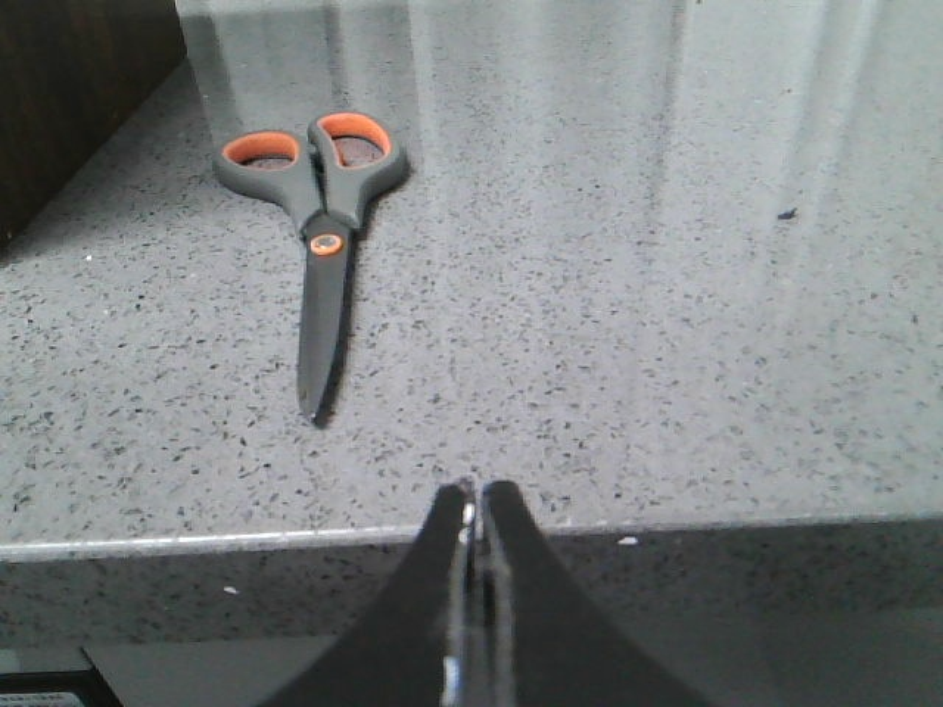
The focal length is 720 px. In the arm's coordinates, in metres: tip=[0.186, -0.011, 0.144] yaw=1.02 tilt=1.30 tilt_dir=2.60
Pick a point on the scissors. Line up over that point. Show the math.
Scissors: at (317, 206)
Going straight down, the gripper lands at: (493, 660)
Offset right in the image ≈ -0.057 m
Offset up in the image ≈ 0.173 m
Image right, in the arm's axes = (cos(yaw), sin(yaw)) = (cos(1.02), sin(1.02)) = (0.523, 0.852)
Image up, in the arm's axes = (-sin(yaw), cos(yaw)) = (-0.852, 0.523)
Move = offset right × image right + offset up × image up = -0.057 × (0.523, 0.852) + 0.173 × (-0.852, 0.523) = (-0.177, 0.042) m
Goal = tip + move = (0.186, -0.011) + (-0.177, 0.042) = (0.009, 0.031) m
Distance to move = √((-0.177)² + 0.042²) = 0.182 m
Already lined up (within 0.02 m)? 0.182 ≥ 0.02, so no
